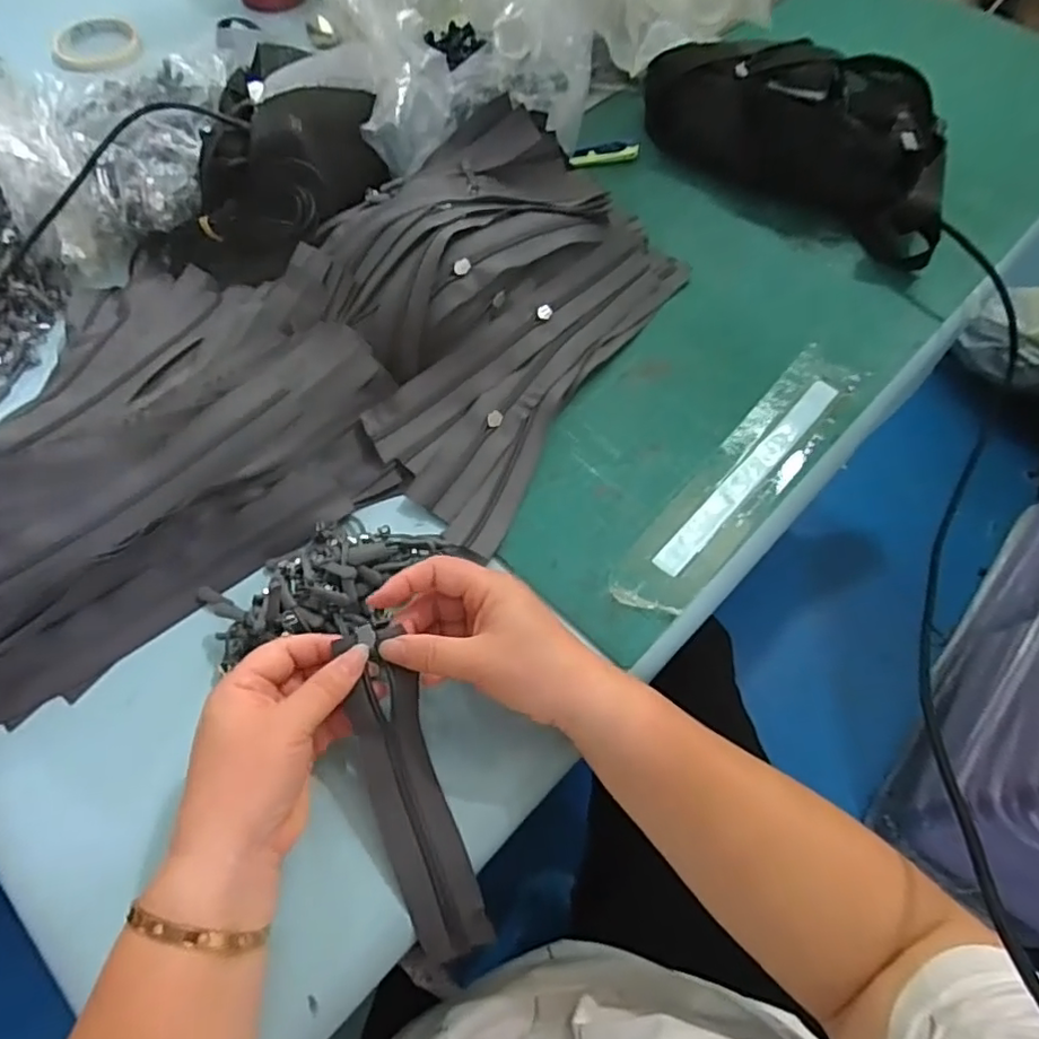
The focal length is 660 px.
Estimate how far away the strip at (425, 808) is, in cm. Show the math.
Opposite edges: (373, 654), (463, 956)
Real span: about 17.7 cm
Apparent span = sqrt((463 - 373)^2 + (956 - 654)^2) = 315 px
Distance = focal length * real span / apparent span = 660 * 17.7 / 315 = 37.1 cm
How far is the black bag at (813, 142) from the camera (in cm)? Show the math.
Opposite edges: (645, 71), (941, 217)
Real span: about 30.6 cm
Apparent span = sqrt((941 - 645)^2 + (217 - 71)^2) = 330 px
Distance = focal length * real span / apparent span = 660 * 30.6 / 330 = 61.2 cm
